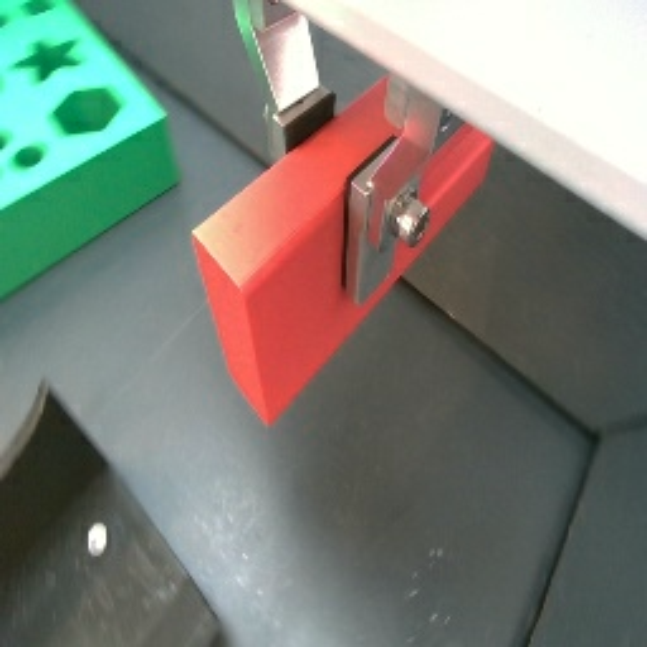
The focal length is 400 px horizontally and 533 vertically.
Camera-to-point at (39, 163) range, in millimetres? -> 293 millimeters
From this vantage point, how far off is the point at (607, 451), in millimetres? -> 235 millimeters
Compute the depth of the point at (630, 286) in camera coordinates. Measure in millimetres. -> 231 millimeters
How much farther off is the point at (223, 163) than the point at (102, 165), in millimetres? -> 70 millimeters
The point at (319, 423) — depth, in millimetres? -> 252 millimeters
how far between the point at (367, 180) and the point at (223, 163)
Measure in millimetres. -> 275 millimeters
